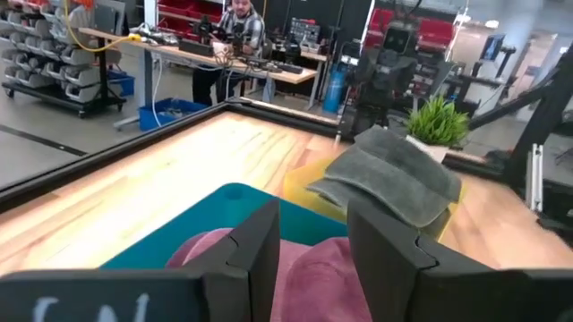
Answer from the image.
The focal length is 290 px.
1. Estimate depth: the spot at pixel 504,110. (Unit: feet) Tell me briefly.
2 feet from the camera.
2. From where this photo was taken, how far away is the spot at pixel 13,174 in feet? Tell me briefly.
About 6 feet.
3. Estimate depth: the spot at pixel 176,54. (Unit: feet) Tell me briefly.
Approximately 8 feet.
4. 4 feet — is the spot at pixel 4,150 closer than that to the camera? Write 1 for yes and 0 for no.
0
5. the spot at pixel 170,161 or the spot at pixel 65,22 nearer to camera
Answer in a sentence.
The spot at pixel 170,161 is closer.
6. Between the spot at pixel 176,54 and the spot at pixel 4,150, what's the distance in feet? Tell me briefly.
Approximately 5 feet.
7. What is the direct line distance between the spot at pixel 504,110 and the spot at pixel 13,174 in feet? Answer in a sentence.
It's about 9 feet.
